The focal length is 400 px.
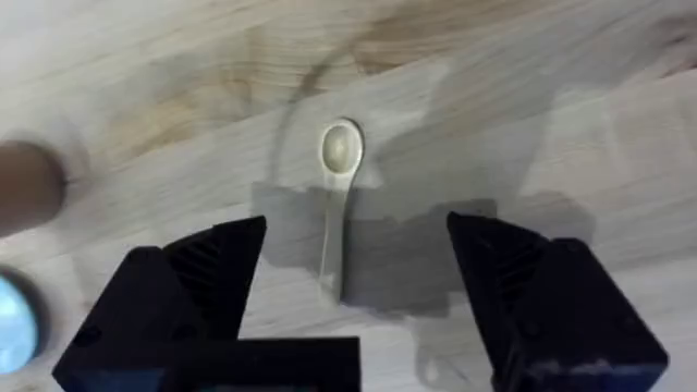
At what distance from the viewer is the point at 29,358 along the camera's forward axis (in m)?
0.276

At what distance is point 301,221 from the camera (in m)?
0.234

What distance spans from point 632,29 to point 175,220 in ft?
0.879

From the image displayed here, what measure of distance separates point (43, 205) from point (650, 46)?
1.143 feet

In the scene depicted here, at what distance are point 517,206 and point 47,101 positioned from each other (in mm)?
290

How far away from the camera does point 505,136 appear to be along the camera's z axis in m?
0.206

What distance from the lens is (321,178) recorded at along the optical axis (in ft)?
0.747

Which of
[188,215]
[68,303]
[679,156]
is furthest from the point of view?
[68,303]

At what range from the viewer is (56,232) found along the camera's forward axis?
0.267 m

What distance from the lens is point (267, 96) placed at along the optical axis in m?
0.225

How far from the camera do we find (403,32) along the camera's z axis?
20.6cm

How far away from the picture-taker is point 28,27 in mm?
243

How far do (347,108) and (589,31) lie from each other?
0.124 meters

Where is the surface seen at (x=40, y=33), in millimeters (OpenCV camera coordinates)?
(-190, -96, 243)

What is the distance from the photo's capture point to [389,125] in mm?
216

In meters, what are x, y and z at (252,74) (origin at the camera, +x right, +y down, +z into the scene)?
(-0.057, -0.065, 0.224)

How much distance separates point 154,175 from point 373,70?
0.487ft

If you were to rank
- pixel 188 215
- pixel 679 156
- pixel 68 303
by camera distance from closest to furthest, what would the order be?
pixel 679 156 < pixel 188 215 < pixel 68 303

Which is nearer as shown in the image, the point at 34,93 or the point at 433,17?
the point at 433,17

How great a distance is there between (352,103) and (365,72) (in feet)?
0.059

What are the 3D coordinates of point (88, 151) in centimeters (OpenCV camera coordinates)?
(-16.7, -2.4, 25.1)

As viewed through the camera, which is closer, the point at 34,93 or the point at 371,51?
the point at 371,51
